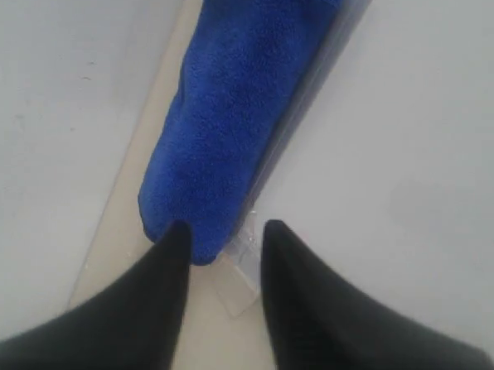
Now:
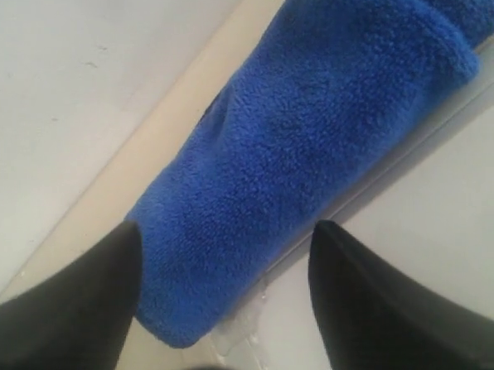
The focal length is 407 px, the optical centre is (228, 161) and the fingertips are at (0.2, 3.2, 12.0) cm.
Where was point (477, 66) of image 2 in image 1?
out of view
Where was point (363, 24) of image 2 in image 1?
out of view
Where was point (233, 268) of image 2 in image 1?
[217, 190]
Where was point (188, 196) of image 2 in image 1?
[173, 149]
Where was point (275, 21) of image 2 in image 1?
[203, 4]
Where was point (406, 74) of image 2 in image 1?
[280, 13]
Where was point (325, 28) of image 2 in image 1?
out of view
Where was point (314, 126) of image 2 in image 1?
[235, 68]
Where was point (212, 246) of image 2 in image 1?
[197, 178]
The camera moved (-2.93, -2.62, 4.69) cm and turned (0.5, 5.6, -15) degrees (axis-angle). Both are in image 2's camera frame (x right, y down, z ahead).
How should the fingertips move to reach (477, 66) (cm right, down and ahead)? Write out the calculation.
In image 1: out of view, so can't triangulate
Estimated depth ≈ 11.4 cm
Right of the camera = (x - centre x) · depth / focal length = (477 - 228) · 11.4 / 407 = 7.0 cm
Down from the camera = (y - centre y) · depth / focal length = (66 - 161) · 11.4 / 407 = -2.7 cm
From the fingertips = (right, down, depth) - fingertips = (7.0, -2.7, 11.4) - (0.2, 3.2, 12.0) = (6.8, -5.9, -0.6) cm
Between the fingers? no
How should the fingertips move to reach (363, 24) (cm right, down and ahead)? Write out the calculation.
In image 1: out of view, so can't triangulate
Estimated depth ≈ 11.5 cm
Right of the camera = (x - centre x) · depth / focal length = (363 - 228) · 11.5 / 407 = 3.8 cm
Down from the camera = (y - centre y) · depth / focal length = (24 - 161) · 11.5 / 407 = -3.9 cm
From the fingertips = (right, down, depth) - fingertips = (3.8, -3.9, 11.5) - (0.2, 3.2, 12.0) = (3.6, -7.1, -0.5) cm
Between the fingers? no
